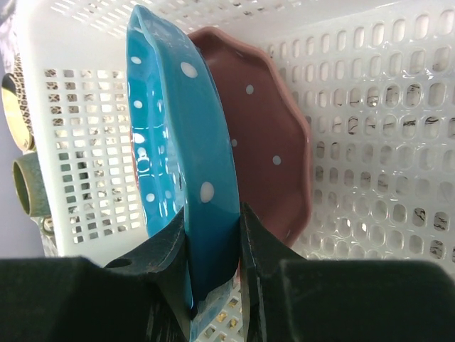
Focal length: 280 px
Input: Would the horizontal pixel coordinate of the centre be smaller than that of the green cup?
Output: no
Input: During a left-to-right gripper sweep in the camera's view, is the green cup reached after or before the gripper's present spot?
Output: before
